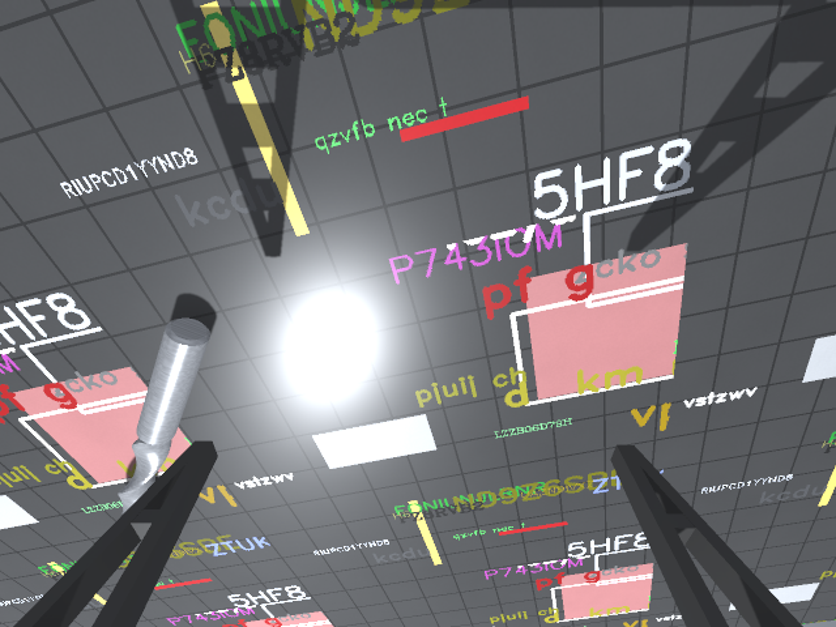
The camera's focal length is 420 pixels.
### Horizontally speaking, is the drill bit right of the tool tip? Format: JSON
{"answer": false}

### Horizontally speaking, is pixel (719, 3) right of the tool tip? Format: JSON
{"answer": true}

### Horizontally speaking, is pixel (604, 609) right of the tool tip? Format: JSON
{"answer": true}

### Horizontally speaking, is pixel (153, 38) right of the tool tip? Format: JSON
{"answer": false}

### Estimate how far from the lens pixel (153, 38) is. (in mm) Format: JSON
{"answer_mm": 97}

### For this image, determine the depth of the drill bit. (in mm) Format: JSON
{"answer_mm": 140}

